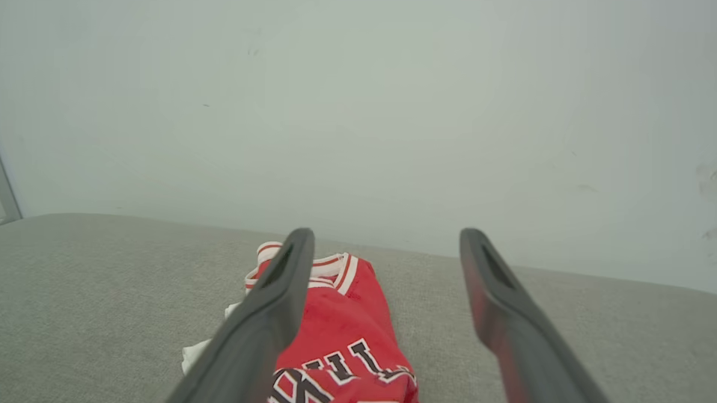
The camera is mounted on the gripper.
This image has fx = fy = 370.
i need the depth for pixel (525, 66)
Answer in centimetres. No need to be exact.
52 centimetres
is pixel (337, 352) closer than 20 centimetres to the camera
no
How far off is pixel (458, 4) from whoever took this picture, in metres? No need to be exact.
0.52 metres
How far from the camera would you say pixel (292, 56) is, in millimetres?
607 millimetres
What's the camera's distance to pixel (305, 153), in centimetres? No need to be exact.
65 centimetres
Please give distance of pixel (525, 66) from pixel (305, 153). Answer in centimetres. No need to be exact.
38 centimetres
